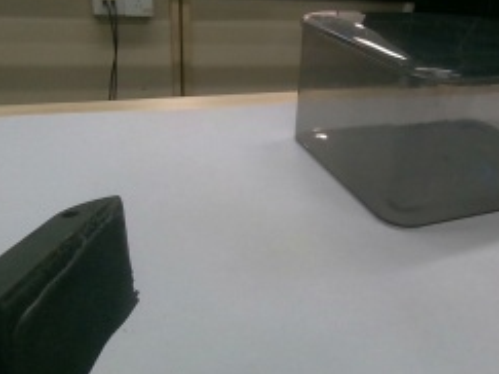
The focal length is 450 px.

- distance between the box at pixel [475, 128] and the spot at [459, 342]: 0.12 m
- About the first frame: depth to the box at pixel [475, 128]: 0.25 m
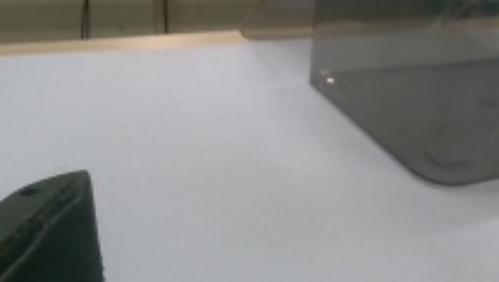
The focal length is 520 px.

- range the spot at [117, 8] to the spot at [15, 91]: 1.19 m
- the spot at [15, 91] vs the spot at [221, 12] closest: the spot at [15, 91]
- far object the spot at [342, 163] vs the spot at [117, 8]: the spot at [117, 8]
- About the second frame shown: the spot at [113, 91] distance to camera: 0.35 m
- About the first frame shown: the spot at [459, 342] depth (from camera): 0.20 m
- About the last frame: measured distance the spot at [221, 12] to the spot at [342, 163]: 1.40 m
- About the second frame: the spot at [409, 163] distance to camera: 0.27 m
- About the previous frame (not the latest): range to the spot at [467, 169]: 0.26 m
